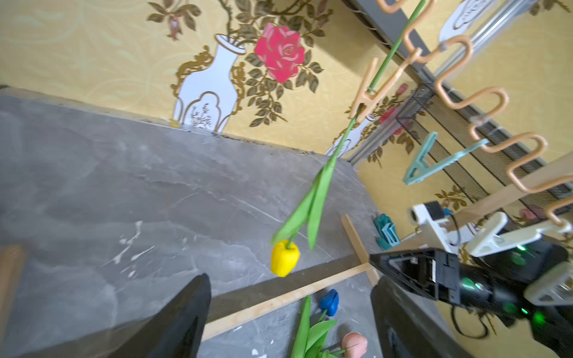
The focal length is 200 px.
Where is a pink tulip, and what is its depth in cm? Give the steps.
Position in the image: (355, 342)
Edges: (341, 345), (367, 345)
Size in pixels = 367 − 341 = 26 px
True size ≈ 4.5 cm
Depth = focal length × true size / size in pixels = 200 × 4.5 / 26 = 34.6 cm
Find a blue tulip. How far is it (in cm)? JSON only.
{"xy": [329, 302], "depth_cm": 37.2}
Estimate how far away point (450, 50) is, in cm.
63.6
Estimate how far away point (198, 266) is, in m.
0.315
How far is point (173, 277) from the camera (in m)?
0.288
